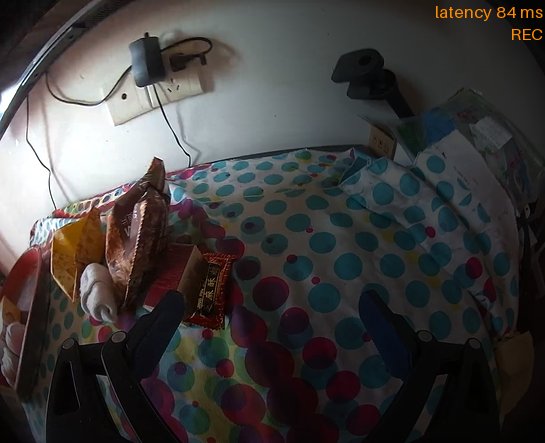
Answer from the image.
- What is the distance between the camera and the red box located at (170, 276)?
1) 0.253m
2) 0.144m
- 2
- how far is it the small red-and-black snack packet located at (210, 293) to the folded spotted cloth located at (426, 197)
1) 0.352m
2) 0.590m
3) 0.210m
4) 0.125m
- 3
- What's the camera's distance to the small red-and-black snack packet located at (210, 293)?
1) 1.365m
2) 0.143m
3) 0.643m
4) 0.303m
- 2
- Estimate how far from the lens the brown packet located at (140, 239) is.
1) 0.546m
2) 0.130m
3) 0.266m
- 2
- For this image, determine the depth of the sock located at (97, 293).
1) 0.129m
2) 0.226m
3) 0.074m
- 1
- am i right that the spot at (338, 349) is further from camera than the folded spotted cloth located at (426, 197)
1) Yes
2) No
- 2
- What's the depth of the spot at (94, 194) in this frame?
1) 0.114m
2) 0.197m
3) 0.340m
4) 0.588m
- 3
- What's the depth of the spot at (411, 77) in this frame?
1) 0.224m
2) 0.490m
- 1
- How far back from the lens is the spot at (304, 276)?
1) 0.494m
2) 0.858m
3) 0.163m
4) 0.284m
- 3
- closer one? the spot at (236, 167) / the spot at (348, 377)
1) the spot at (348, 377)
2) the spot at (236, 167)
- 1
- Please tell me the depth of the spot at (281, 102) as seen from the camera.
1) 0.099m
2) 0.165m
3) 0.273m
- 3
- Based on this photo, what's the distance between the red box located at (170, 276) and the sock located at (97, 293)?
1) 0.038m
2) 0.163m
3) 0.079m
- 3
